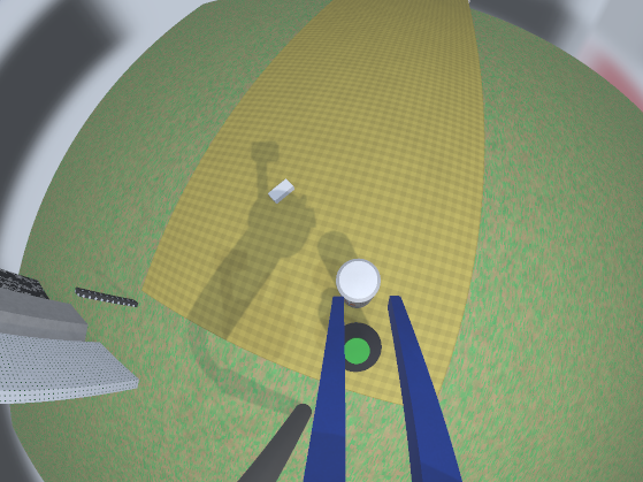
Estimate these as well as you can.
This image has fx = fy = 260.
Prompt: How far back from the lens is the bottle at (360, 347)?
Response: 268 millimeters.

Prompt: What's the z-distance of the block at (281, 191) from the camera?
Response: 484 millimeters.

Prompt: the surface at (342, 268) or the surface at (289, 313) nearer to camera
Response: The surface at (342, 268).

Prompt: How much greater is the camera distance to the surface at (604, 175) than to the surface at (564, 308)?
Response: 204 millimeters.

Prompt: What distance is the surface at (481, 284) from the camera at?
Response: 1198 millimeters.

